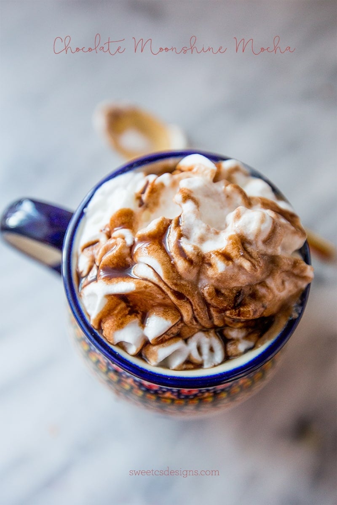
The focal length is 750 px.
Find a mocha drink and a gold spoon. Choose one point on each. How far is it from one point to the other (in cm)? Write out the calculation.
Mocha drink: pixel (190, 263), depth ≈ 24.3 cm
Gold spoon: pixel (136, 130), depth ≈ 35.8 cm
Gap in the image plane ≈ 6.6 cm
Depth gap = 35.8 - 24.3 = 11.5 cm
Distance = sqrt(gap in the image plane^2 + depth gap^2) = sqrt(6.6^2 + 11.5^2) = 13.3 cm
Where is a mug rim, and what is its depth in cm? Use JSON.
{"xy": [152, 369], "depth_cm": 24.8}
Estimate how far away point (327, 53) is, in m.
0.38
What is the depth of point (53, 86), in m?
0.38
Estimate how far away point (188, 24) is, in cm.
38.3
